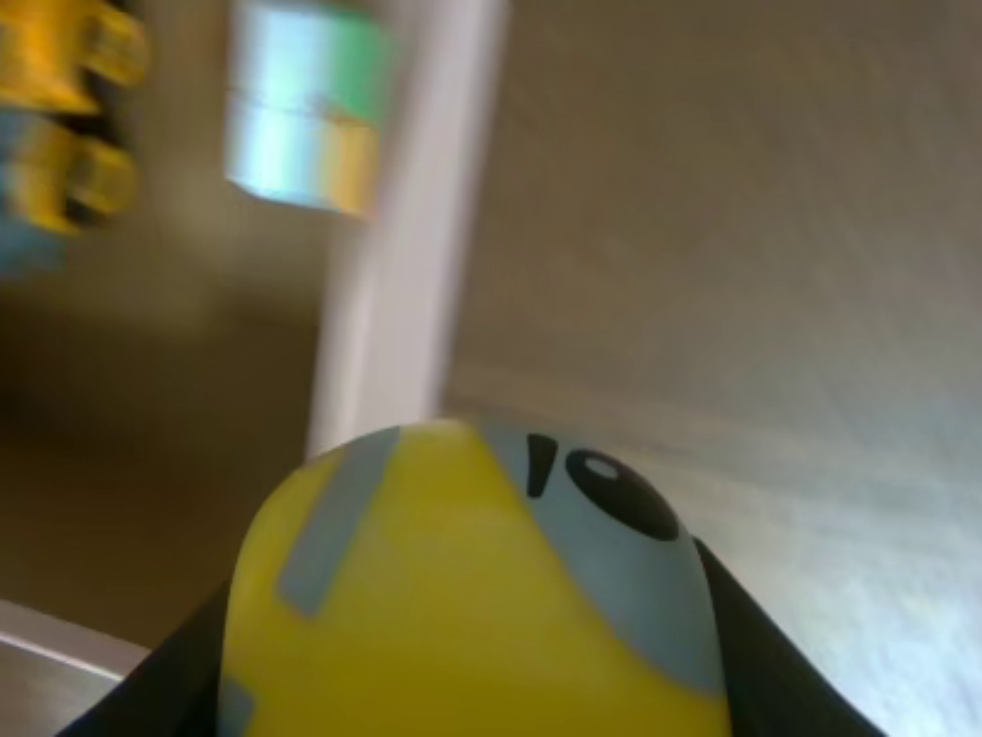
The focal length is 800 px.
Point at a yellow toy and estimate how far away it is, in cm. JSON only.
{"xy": [471, 588], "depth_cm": 6.6}
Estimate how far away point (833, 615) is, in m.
0.257
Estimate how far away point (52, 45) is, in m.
0.228
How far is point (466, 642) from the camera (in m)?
0.064
